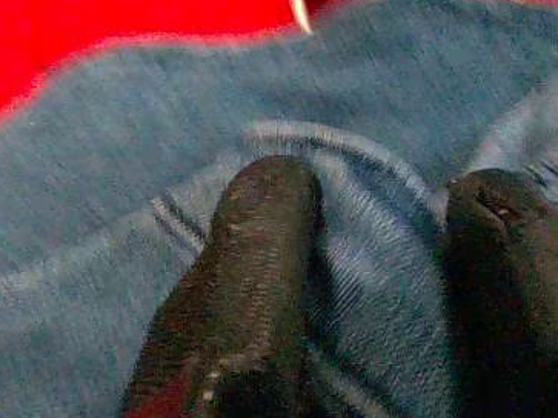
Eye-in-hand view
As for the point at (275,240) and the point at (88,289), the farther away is the point at (88,289).
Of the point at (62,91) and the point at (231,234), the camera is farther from the point at (62,91).
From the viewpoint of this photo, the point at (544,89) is 0.12 m away.
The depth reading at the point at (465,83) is 0.12 m.
